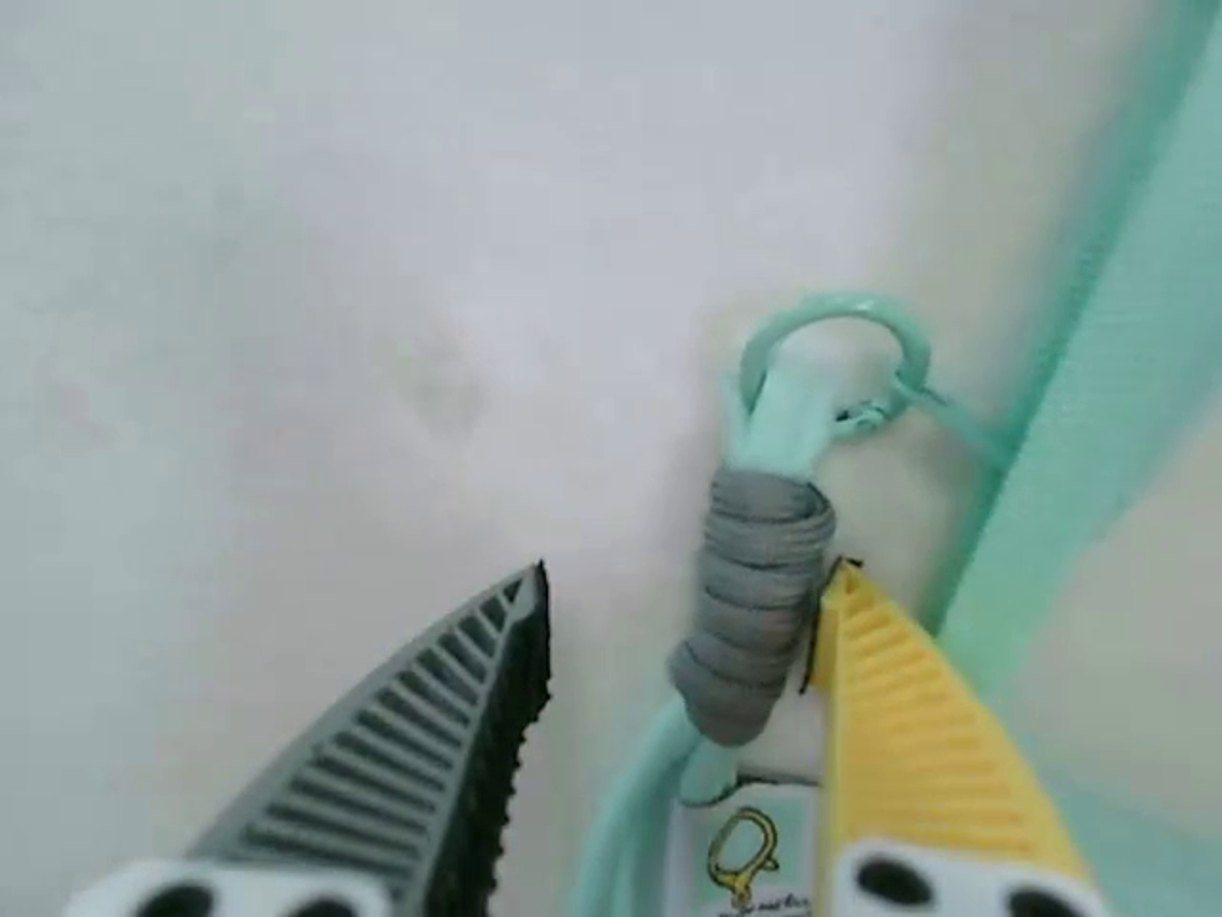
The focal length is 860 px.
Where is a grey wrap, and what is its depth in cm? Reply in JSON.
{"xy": [770, 526], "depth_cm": 11.1}
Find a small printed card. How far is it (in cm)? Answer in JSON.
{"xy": [739, 854], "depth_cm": 14.0}
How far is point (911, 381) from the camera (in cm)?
11.4
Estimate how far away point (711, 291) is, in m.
0.122
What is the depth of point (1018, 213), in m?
0.110
